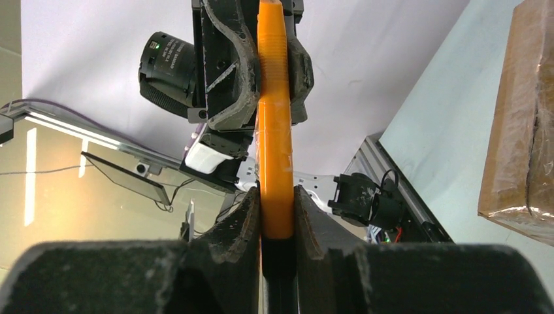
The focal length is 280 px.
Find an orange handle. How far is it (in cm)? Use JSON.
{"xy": [274, 104], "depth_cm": 11.6}
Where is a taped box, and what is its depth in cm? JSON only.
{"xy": [516, 197], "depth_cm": 19.1}
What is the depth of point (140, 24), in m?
0.660
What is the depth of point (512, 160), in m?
0.202
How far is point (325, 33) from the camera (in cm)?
68.7
